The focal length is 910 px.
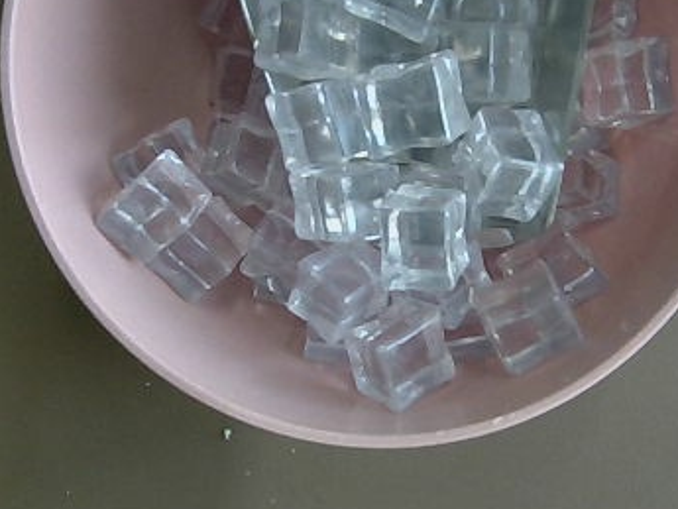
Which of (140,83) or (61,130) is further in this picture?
(140,83)

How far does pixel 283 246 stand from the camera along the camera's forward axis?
27.9 cm

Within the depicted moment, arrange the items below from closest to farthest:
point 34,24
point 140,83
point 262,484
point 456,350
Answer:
1. point 34,24
2. point 456,350
3. point 140,83
4. point 262,484

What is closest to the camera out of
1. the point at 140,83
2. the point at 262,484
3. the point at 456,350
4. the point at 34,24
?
the point at 34,24

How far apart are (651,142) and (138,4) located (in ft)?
0.549

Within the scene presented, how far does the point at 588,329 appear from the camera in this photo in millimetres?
260

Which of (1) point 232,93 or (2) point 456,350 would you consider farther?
(1) point 232,93

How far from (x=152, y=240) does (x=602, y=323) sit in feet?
0.440

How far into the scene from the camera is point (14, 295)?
345mm

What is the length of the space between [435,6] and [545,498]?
19.3 centimetres

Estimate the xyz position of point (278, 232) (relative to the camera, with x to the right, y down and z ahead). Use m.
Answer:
(-0.019, -0.007, 0.282)

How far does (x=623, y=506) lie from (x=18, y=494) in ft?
0.751

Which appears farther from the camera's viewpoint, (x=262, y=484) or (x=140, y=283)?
(x=262, y=484)

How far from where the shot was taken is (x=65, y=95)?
26.3cm

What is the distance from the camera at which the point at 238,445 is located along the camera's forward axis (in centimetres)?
34.5

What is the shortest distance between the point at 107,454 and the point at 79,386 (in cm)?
2.8

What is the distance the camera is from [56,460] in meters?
0.348

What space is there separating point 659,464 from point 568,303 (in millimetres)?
109

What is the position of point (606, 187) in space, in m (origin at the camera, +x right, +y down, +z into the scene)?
(0.086, -0.022, 0.291)

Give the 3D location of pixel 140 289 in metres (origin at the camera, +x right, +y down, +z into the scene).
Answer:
(-0.058, 0.010, 0.267)

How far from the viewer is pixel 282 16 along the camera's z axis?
24.9 centimetres

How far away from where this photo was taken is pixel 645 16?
0.280 metres

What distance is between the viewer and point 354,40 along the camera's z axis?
0.247 metres
